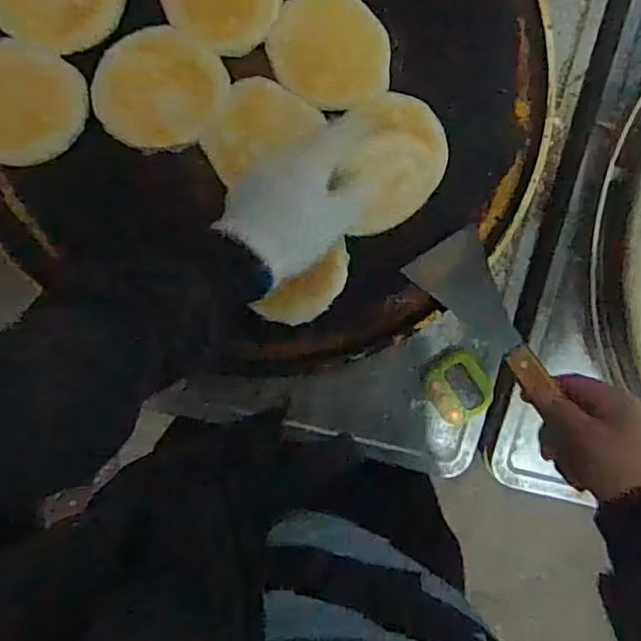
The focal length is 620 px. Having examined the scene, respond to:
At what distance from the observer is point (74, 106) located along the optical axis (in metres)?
0.57

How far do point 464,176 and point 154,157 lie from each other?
29.6cm

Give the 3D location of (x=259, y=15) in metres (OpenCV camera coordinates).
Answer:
(-0.054, -0.279, 0.554)

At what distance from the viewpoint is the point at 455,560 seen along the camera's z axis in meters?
0.81

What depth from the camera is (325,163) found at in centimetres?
46.9

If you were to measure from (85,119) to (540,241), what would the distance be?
457 millimetres

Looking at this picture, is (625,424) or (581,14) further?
(581,14)

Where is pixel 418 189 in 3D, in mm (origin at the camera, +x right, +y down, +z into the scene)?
(91, -120, 551)

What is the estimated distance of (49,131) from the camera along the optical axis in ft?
1.89

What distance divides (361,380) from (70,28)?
1.407 ft

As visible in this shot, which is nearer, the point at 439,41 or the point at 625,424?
the point at 625,424

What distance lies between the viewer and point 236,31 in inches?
21.97

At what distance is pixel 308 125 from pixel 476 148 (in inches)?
6.69

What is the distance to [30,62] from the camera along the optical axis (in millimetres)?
556

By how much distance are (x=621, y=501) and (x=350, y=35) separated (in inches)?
17.90

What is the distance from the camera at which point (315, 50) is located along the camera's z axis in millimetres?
560

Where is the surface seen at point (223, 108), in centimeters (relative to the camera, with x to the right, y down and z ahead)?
(-8.7, -19.7, 57.4)

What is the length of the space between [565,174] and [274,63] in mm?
318

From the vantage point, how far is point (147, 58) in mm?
566

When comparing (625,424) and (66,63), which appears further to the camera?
(66,63)

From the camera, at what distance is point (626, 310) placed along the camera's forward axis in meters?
0.55
